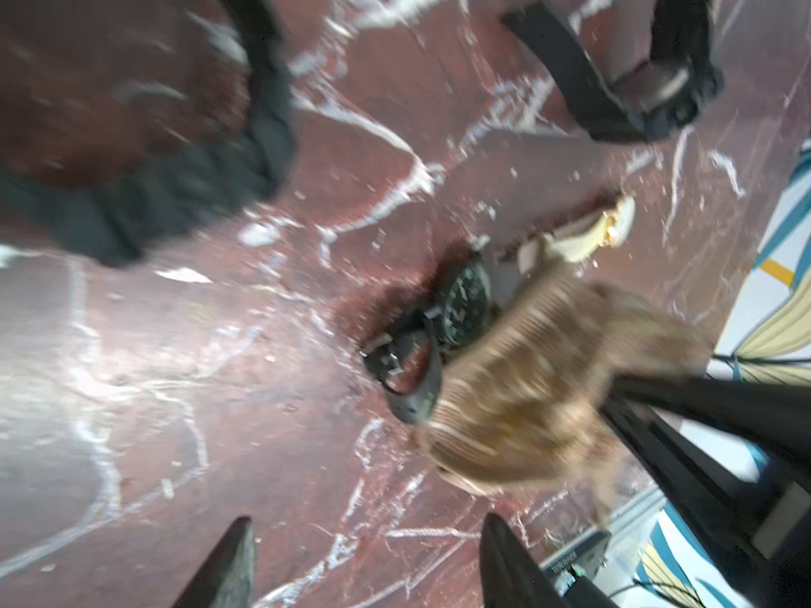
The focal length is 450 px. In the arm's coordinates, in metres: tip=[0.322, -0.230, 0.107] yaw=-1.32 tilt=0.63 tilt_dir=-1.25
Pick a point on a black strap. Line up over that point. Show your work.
Black strap: at (122, 214)
Where the gripper would land: (220, 344)
Error right in the image ≈ -0.028 m
Error up in the image ≈ 0.060 m
Image right, in the arm's axes = (cos(yaw), sin(yaw)) = (cos(-1.32), sin(-1.32)) = (0.248, -0.969)
Image up, in the arm's axes = (-sin(yaw), cos(yaw)) = (0.969, 0.248)
Move = error right × image right + error up × image up = -0.028 × (0.248, -0.969) + 0.060 × (0.969, 0.248) = (0.051, 0.042) m
Goal = tip + move = (0.322, -0.230) + (0.051, 0.042) = (0.373, -0.188) m
Distance to move = √(0.051² + 0.042²) = 0.066 m
Lined up to begin with (within 0.02 m)? 0.066 ≥ 0.02, so no
